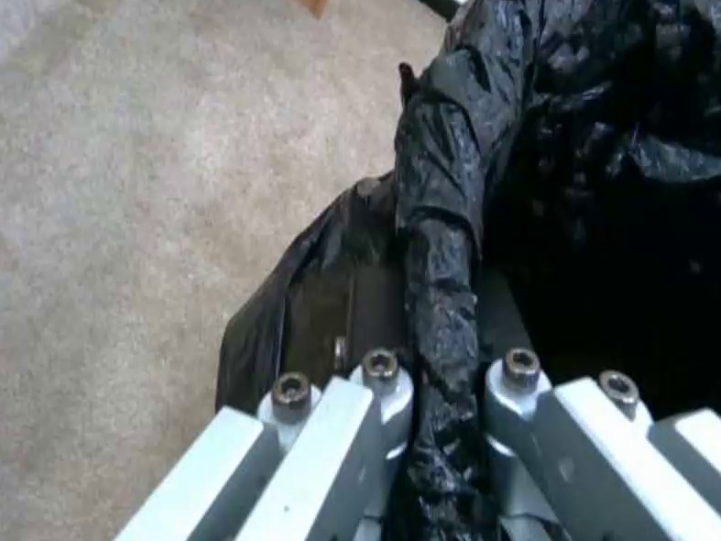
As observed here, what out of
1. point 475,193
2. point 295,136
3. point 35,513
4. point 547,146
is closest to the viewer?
point 475,193

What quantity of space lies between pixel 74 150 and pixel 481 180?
0.51m

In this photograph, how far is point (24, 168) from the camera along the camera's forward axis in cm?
45.7

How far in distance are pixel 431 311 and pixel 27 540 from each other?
1.215 ft

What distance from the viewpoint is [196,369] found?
442 mm

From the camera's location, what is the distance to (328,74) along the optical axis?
79.0 cm

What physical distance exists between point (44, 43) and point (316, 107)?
358mm

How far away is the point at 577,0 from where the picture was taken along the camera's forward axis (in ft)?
0.47

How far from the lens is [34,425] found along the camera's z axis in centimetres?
36.3

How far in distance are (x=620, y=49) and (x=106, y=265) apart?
0.45 m

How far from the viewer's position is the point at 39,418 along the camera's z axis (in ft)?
1.20

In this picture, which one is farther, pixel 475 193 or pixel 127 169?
pixel 127 169

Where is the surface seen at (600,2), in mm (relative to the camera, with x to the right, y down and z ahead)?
(83, -69, 148)

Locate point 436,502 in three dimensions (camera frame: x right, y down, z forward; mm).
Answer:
(14, 32, 84)

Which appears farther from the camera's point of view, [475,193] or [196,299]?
[196,299]

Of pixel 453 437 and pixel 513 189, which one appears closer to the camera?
pixel 453 437

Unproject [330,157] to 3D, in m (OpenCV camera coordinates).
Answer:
(-0.044, -0.130, 0.687)

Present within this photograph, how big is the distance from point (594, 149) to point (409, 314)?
0.12 meters

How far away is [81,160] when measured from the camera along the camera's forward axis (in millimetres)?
490

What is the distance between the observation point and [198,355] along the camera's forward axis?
1.475 ft

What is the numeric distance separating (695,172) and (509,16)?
107 mm

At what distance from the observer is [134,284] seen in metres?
0.45

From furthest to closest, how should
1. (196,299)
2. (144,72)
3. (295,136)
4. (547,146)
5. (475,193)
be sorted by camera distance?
(295,136)
(144,72)
(196,299)
(547,146)
(475,193)
